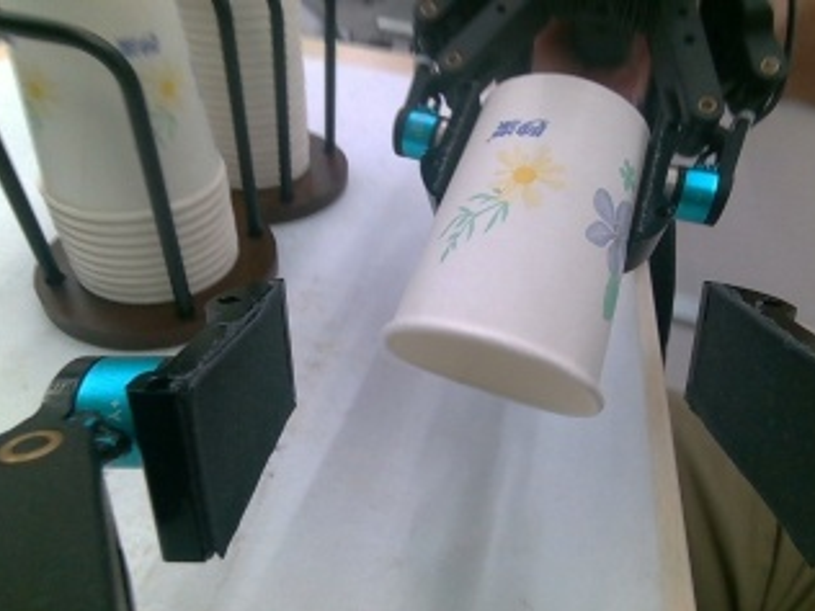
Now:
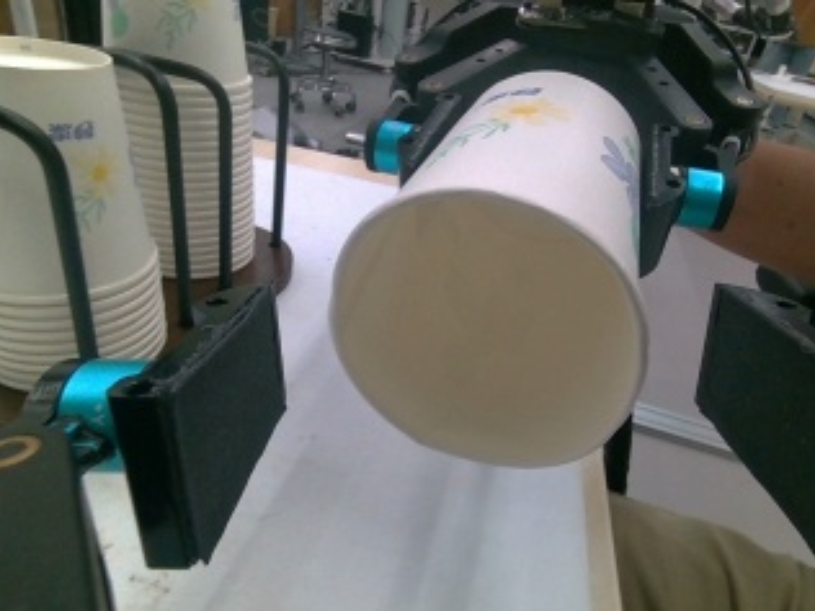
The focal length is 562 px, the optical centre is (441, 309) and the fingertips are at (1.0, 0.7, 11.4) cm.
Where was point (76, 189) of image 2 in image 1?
[150, 105]
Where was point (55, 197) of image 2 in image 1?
[133, 115]
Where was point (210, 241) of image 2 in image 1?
[270, 150]
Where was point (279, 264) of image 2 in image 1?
[335, 171]
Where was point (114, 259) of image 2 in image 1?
[188, 174]
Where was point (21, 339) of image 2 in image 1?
[112, 254]
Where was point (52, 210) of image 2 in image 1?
[132, 129]
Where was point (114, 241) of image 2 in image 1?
[186, 156]
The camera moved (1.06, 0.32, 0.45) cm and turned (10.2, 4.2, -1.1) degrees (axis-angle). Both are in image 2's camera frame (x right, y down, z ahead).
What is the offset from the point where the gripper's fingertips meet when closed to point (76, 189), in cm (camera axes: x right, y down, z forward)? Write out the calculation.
In image 1: (150, 105)
Lens distortion: small
Without the rotation = (150, 105) rotated by (-10.2, -4.2, 1.1) degrees = (114, 201)
Shift in x = 114 - 76 = 38 px
Pixels from centre = 114 - 441 = -327 px
Depth = (focal length * move right - pixels from centre * move ahead) / shift = (562 * 1.06 - (-327) * 0.45) / 38 = (595.72 - (-147.15)) / 38 = 742.87 / 38 = 19.5 cm
Right of the camera ≈ -12.8 cm
Down from the camera ≈ -4.2 cm
Offset = (right, down, depth) - fingertips = (-12.8, -4.2, 19.5) - (1.0, 0.7, 11.4) = (-13.8, -4.9, 8.1) cm
Would the fingertips close on that exact spot? no
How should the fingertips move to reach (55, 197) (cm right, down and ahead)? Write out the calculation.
In image 1: (133, 115)
Lens distortion: small
Without the rotation = (133, 115) rotated by (-10.2, -4.2, 1.1) degrees = (96, 210)
Shift in x = 96 - 55 = 41 px
Pixels from centre = 96 - 441 = -345 px
Depth = (focal length * move right - pixels from centre * move ahead) / shift = (562 * 1.06 - (-345) * 0.45) / 41 = (595.72 - (-155.25)) / 41 = 750.97 / 41 = 18.3 cm
Right of the camera = (x - centre x) * depth / focal length = (55 - 441) * 18.3 / 562 = -12.6 cm
Down from the camera = (y - centre y) * depth / focal length = (197 - 309) * 18.3 / 562 = -3.6 cm
Offset = (right, down, depth) - fingertips = (-12.6, -3.6, 18.3) - (1.0, 0.7, 11.4) = (-13.6, -4.3, 6.9) cm
Would the fingertips close on that exact spot? no
